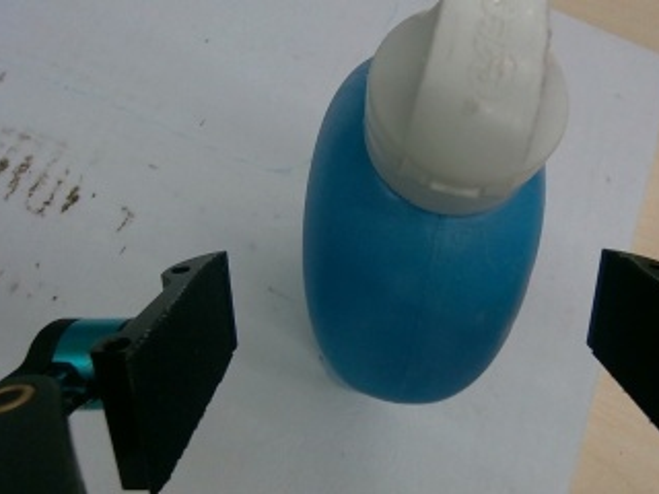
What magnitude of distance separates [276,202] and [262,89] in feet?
0.26

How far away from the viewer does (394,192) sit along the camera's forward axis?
3.11 inches

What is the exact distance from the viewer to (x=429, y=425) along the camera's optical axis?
0.23m

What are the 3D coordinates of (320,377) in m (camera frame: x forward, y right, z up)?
(0.239, -0.004, -0.070)

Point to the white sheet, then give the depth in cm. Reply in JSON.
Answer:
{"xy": [132, 124], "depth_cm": 27.9}

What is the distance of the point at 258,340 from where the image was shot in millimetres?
244

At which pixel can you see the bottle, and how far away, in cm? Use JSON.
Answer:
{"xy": [423, 278], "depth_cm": 8.1}

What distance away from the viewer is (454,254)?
0.261 ft

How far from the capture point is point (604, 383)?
0.25 m

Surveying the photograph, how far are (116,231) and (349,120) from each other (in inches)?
8.36

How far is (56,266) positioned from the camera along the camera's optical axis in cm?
25.4

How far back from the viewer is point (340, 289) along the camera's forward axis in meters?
0.09

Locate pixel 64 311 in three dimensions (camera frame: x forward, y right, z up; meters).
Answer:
(0.247, -0.139, -0.034)

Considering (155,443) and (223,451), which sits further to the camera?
(223,451)

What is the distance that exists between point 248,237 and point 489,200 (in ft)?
0.66

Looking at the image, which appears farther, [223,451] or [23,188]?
[23,188]

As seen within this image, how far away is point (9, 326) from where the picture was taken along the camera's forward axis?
24.5cm

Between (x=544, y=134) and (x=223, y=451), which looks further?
(x=223, y=451)

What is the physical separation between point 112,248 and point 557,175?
0.885ft
